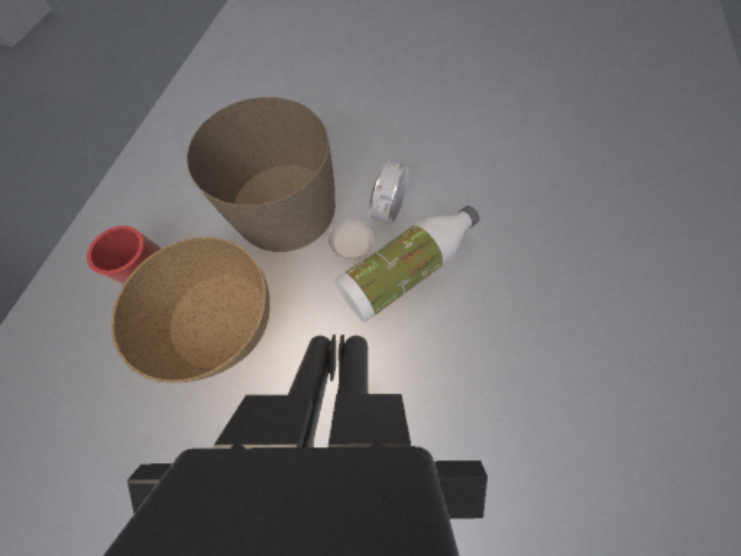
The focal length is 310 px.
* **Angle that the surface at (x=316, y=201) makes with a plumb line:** 2°
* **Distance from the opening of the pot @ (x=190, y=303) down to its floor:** 7 cm
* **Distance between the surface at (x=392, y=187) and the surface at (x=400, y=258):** 10 cm
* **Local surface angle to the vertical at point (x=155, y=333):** 21°
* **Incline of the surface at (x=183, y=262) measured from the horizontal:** 75°
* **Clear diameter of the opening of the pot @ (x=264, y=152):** 17 cm
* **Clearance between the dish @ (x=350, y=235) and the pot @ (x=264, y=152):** 1 cm
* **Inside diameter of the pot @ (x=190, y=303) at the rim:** 17 cm
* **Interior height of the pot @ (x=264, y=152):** 12 cm
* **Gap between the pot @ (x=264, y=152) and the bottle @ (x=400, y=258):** 8 cm
